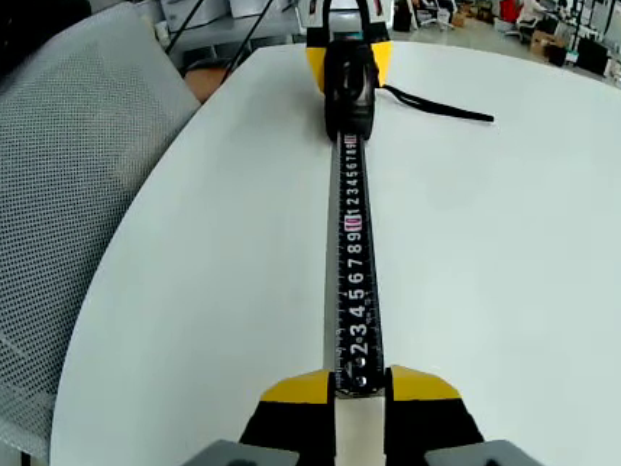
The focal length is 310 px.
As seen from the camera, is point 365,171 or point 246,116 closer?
point 365,171

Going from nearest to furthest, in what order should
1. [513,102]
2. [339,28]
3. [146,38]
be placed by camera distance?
[146,38] < [513,102] < [339,28]

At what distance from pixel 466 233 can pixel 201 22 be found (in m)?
1.482

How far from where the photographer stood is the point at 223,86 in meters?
0.413

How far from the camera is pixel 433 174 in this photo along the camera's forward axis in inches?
9.16

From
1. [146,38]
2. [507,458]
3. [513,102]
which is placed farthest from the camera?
[513,102]

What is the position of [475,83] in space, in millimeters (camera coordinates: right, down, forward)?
(235, -224, 364)

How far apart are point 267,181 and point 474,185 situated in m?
0.169

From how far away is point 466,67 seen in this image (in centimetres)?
41.2

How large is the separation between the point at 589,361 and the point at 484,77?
438mm

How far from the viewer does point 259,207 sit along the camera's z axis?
0.227 m

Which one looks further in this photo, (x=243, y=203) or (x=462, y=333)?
(x=243, y=203)

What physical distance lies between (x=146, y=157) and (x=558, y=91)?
2.084ft

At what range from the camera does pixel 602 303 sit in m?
0.134

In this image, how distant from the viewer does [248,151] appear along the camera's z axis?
11.00 inches

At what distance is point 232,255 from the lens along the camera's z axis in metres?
0.200

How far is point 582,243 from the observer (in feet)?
0.550

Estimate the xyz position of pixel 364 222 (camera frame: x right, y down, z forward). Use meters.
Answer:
(0.034, -0.007, 0.191)

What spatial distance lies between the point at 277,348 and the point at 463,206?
0.536 ft

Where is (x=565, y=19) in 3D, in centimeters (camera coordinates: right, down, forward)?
(363.9, -329.7, 250.8)

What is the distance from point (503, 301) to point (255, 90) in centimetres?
38.0

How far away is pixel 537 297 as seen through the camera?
0.150 m

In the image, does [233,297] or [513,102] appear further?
[513,102]
